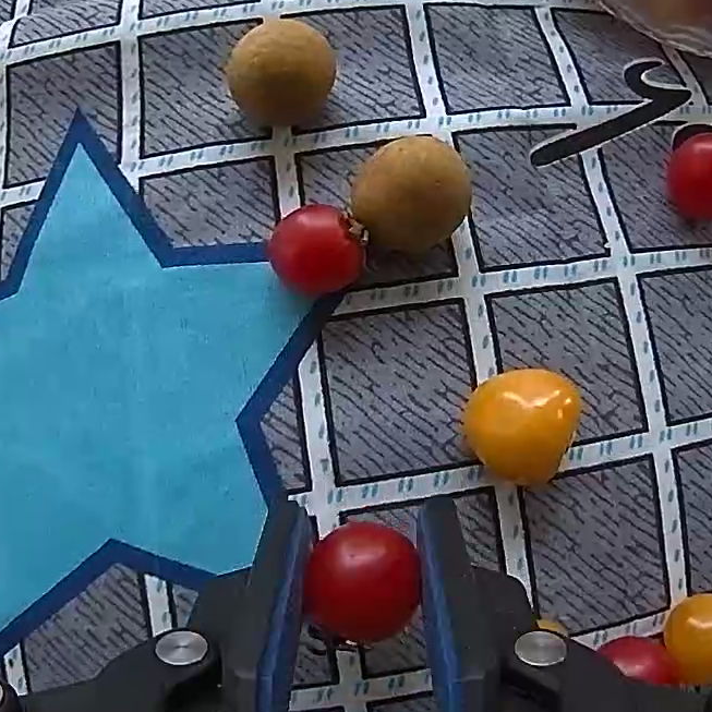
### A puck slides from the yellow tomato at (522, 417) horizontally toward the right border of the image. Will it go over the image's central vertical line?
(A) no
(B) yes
(A)

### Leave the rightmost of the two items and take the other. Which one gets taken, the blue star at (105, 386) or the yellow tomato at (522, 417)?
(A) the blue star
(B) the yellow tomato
(A)

